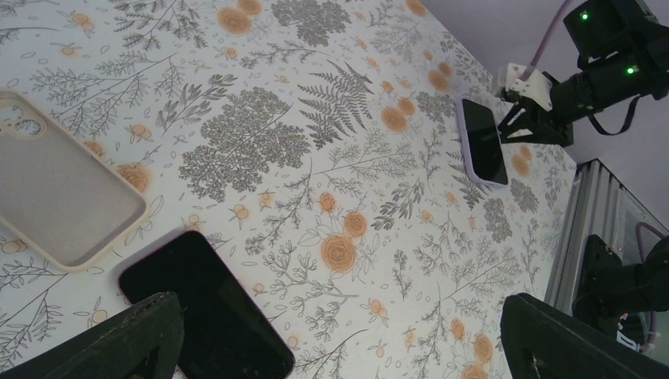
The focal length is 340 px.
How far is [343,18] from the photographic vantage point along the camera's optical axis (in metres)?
0.513

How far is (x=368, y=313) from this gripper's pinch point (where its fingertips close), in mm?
262

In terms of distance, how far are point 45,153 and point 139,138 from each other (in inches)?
2.68

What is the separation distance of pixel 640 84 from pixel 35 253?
1.977ft

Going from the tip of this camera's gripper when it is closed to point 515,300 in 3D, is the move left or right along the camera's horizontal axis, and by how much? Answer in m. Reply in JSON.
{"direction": "right", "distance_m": 0.045}

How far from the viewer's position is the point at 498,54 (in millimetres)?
671

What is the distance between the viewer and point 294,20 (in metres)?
0.464

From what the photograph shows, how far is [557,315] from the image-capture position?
76 mm

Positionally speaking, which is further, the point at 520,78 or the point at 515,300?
the point at 520,78

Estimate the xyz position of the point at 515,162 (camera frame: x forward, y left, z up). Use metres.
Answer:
(0.563, -0.298, 0.043)

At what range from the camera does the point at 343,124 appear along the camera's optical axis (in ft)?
1.399

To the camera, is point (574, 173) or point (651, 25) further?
point (574, 173)

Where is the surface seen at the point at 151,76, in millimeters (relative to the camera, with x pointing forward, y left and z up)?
(338, 184, 112)

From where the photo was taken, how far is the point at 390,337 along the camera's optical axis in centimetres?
34.0

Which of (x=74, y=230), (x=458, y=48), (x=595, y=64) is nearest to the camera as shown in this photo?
(x=74, y=230)

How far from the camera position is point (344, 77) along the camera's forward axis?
18.15 inches

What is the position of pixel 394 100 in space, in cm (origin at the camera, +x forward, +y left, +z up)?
(48.9, -8.4, 12.6)

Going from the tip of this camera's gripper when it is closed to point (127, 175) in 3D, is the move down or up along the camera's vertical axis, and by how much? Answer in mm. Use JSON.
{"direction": "up", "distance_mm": 45}

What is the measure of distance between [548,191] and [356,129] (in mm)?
370

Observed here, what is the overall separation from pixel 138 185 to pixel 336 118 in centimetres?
23.2

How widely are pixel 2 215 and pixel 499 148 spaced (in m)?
0.587

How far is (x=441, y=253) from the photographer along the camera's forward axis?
41.3 cm

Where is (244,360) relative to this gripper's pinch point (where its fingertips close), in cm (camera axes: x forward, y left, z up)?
(17.4, 7.4, -10.2)

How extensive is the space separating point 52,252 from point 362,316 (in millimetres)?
262

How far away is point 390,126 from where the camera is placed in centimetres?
46.3

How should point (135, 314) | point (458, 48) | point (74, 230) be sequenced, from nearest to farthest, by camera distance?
point (135, 314) → point (74, 230) → point (458, 48)
